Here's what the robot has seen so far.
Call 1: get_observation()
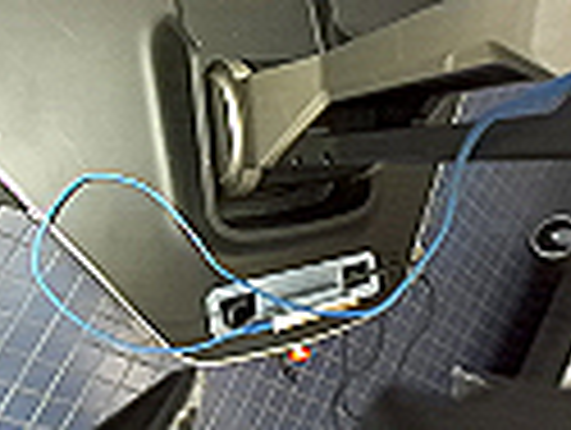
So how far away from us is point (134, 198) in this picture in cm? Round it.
It's 38 cm away.
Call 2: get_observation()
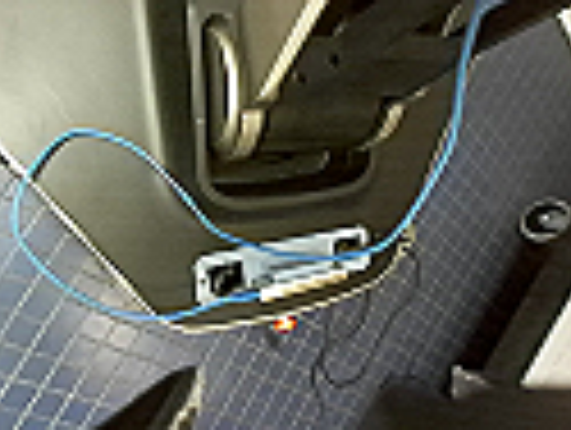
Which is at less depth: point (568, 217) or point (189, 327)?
Point (189, 327).
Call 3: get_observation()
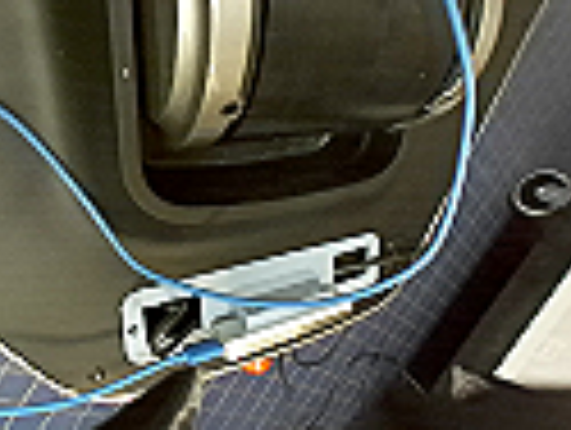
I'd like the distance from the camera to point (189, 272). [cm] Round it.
Depth: 27 cm.
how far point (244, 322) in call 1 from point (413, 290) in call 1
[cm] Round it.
Straight line: 73 cm.
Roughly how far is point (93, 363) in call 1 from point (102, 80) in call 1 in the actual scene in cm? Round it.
I get 51 cm.
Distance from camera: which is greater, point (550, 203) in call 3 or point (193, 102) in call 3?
Farther: point (550, 203) in call 3
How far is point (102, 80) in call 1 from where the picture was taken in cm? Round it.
The camera is 38 cm from point (102, 80) in call 1.
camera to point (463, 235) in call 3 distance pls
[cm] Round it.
It's about 113 cm away.
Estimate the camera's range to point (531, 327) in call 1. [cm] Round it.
Somewhere near 133 cm.
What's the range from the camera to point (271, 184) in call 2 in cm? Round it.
47 cm from the camera.
